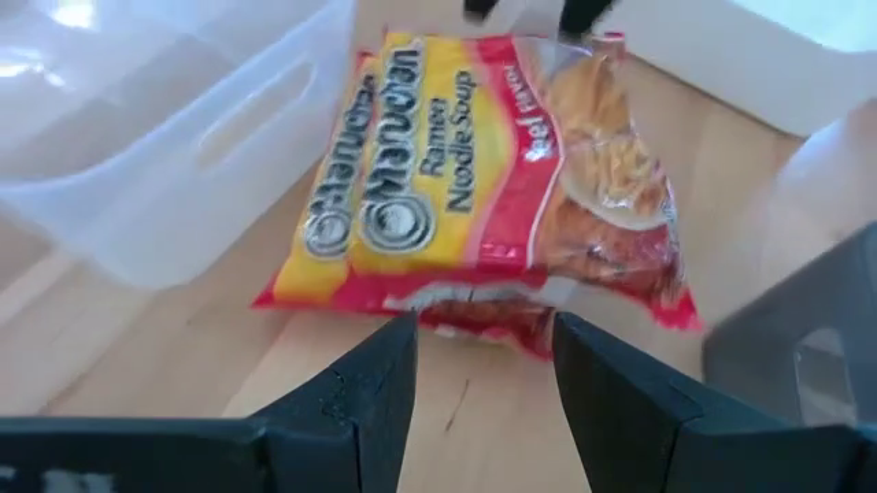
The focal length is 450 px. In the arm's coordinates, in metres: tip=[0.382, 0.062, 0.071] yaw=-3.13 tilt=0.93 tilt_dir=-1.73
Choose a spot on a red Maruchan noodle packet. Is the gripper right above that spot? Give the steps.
Red Maruchan noodle packet: at (491, 196)
Spot straight below the gripper: (427, 401)
Error right in the picture ≈ 0.009 m
Error up in the picture ≈ 0.052 m
Picture right, in the arm's axes = (cos(yaw), sin(yaw)) = (cos(-3.13), sin(-3.13)) = (-1.000, -0.012)
Picture up, in the arm's axes = (-sin(yaw), cos(yaw)) = (0.012, -1.000)
Move = error right × picture right + error up × picture up = 0.009 × (-1.000, -0.012) + 0.052 × (0.012, -1.000) = (-0.008, -0.052) m
New position = tip + move = (0.382, 0.062) + (-0.008, -0.052) = (0.374, 0.010) m
Length of the move = √((-0.008)² + (-0.052)²) = 0.053 m
Lined up (within 0.02 m)? 0.053 ≥ 0.02, so no
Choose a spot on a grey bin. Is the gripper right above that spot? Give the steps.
Grey bin: at (789, 354)
Spot straight below the gripper: (427, 401)
Error right in the picture ≈ 0.123 m
Error up in the picture ≈ 0.011 m
Picture right, in the arm's axes = (cos(yaw), sin(yaw)) = (cos(-3.13), sin(-3.13)) = (-1.000, -0.012)
Picture up, in the arm's axes = (-sin(yaw), cos(yaw)) = (0.012, -1.000)
Move = error right × picture right + error up × picture up = 0.123 × (-1.000, -0.012) + 0.011 × (0.012, -1.000) = (-0.123, -0.012) m
New position = tip + move = (0.382, 0.062) + (-0.123, -0.012) = (0.259, 0.050) m
Length of the move = √((-0.123)² + (-0.012)²) = 0.124 m
Lined up (within 0.02 m)? 0.124 ≥ 0.02, so no
